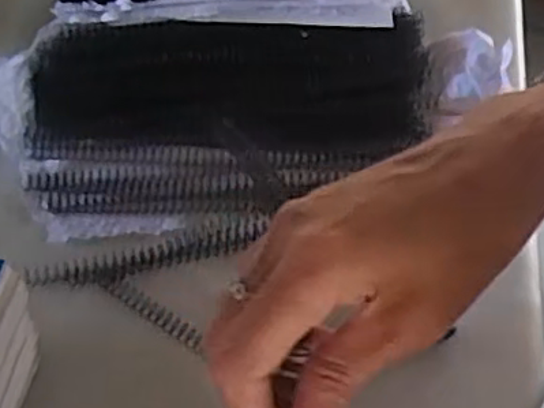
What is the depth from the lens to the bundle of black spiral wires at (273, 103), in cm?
58.3
